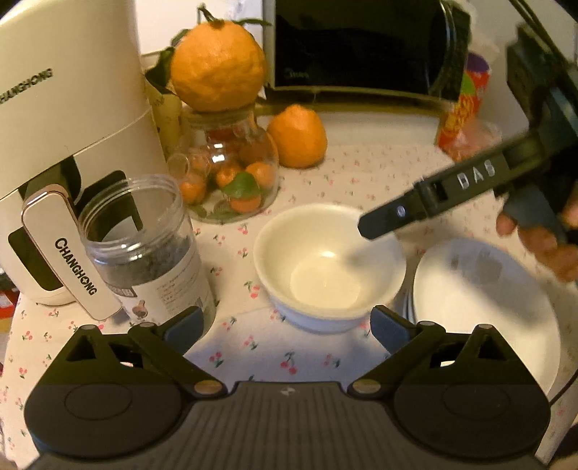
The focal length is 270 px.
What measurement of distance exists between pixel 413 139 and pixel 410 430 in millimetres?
647

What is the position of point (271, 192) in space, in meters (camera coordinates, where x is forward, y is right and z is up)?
(0.324, -0.018, 0.064)

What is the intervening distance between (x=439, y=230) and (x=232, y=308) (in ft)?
0.89

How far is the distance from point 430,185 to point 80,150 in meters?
0.24

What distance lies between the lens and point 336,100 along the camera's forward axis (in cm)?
45.1

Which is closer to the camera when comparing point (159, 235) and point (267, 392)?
point (267, 392)

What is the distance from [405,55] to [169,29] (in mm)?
466

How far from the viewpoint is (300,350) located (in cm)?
19.6

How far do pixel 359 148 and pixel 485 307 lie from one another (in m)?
0.38

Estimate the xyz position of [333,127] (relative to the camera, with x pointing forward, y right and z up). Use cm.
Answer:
(47.7, 9.1, 22.6)

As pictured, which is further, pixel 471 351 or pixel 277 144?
pixel 277 144

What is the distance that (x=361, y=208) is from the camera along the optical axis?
338 mm

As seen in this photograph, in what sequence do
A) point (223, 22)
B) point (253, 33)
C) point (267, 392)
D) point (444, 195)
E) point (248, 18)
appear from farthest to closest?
point (253, 33) > point (248, 18) > point (223, 22) > point (444, 195) > point (267, 392)

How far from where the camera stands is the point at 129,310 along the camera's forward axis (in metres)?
0.15

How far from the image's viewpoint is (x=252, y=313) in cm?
22.0

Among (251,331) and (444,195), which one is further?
(251,331)

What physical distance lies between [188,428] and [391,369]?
0.06 meters

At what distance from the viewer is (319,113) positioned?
0.45 meters

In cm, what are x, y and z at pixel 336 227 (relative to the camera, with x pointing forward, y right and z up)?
(24.3, 4.6, 1.6)

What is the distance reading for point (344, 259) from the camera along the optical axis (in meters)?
0.25

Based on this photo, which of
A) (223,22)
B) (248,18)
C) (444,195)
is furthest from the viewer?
(248,18)

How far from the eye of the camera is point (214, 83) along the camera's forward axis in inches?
7.70

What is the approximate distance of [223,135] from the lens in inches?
10.23
